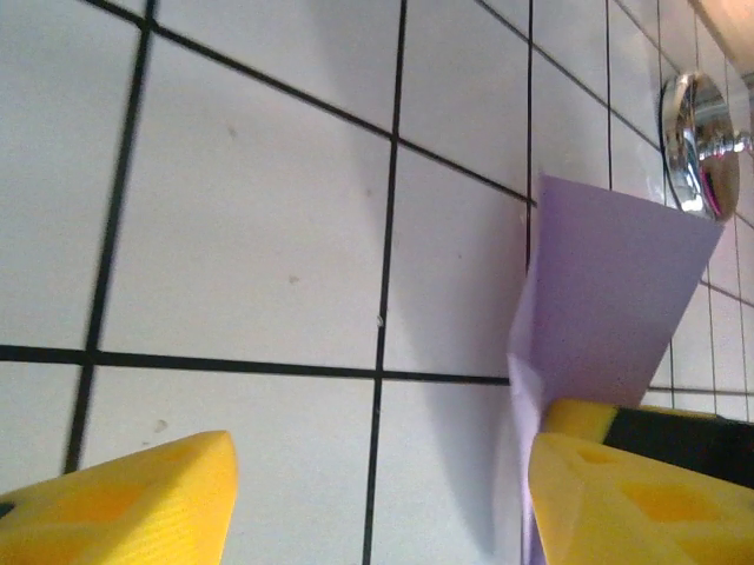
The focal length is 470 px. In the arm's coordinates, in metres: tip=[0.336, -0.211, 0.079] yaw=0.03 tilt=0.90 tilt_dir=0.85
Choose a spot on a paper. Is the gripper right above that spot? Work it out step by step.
Paper: pixel (593, 356)
Spot straight below the gripper: (236, 418)
Gap right in the picture ≈ 0.148 m
Gap up in the picture ≈ 0.019 m
Picture right, in the arm's axes = (cos(yaw), sin(yaw)) = (cos(0.03), sin(0.03)) = (1.000, 0.030)
Picture up, in the arm's axes = (-sin(yaw), cos(yaw)) = (-0.030, 1.000)
Move = gap right · picture right + gap up · picture up = 0.148 · (1.000, 0.030) + 0.019 · (-0.030, 1.000) = (0.147, 0.023) m
Target = tip + move = (0.336, -0.211) + (0.147, 0.023) = (0.483, -0.188) m
Length of the move = √(0.147² + 0.023²) = 0.149 m
Lined up (within 0.02 m)? 0.149 ≥ 0.02, so no
